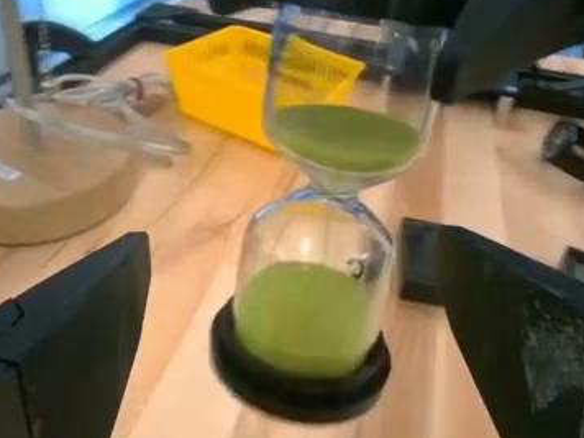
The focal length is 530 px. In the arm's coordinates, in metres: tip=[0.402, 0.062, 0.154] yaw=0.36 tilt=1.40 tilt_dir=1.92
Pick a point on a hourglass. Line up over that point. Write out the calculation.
Hourglass: at (301, 355)
Where the gripper would land: (299, 254)
Offset right in the picture ≈ 0.002 m
Offset up in the picture ≈ -0.009 m
Picture right, in the arm's axes = (cos(yaw), sin(yaw)) = (cos(0.36), sin(0.36)) = (0.936, 0.352)
Picture up, in the arm's axes = (-sin(yaw), cos(yaw)) = (-0.352, 0.936)
Move = offset right * picture right + offset up * picture up = 0.002 * (0.936, 0.352) + (-0.009) * (-0.352, 0.936) = (0.005, -0.008) m
New position = tip + move = (0.402, 0.062) + (0.005, -0.008) = (0.407, 0.054) m
Length of the move = sqrt(0.005^2 + (-0.008)^2) = 0.009 m
Lined up before the move (within 0.02 m)? 0.009 < 0.02, so yes
